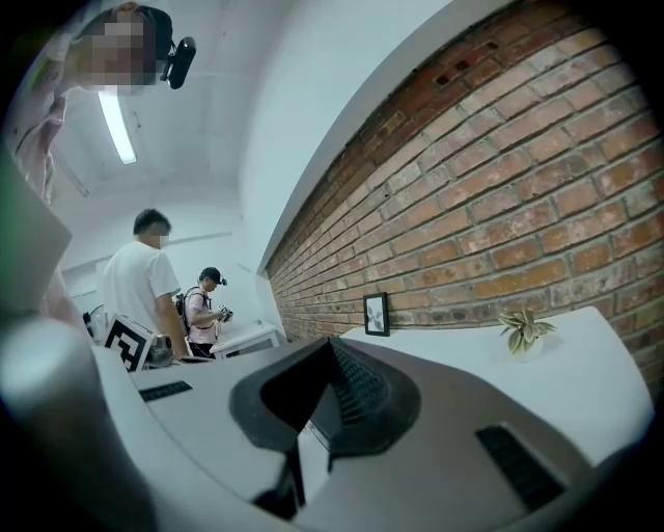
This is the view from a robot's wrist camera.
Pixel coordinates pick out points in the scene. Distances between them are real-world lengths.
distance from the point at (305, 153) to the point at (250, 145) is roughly 128.5 centimeters
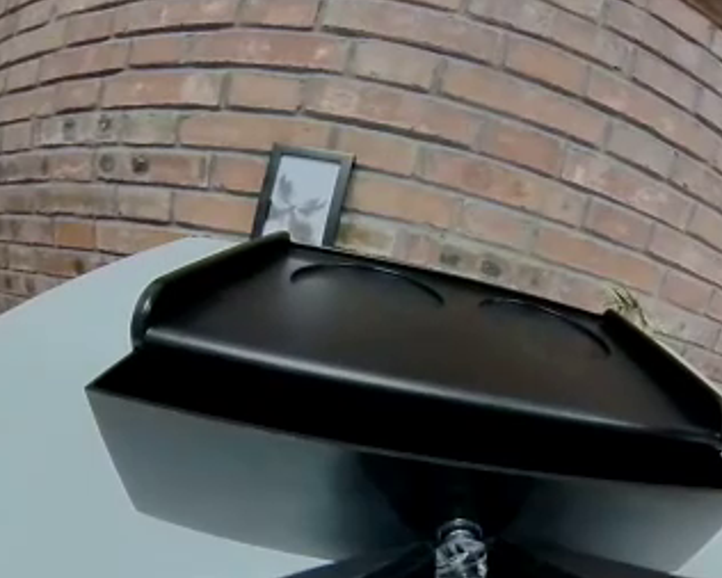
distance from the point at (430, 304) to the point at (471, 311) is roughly 2.4 centimeters
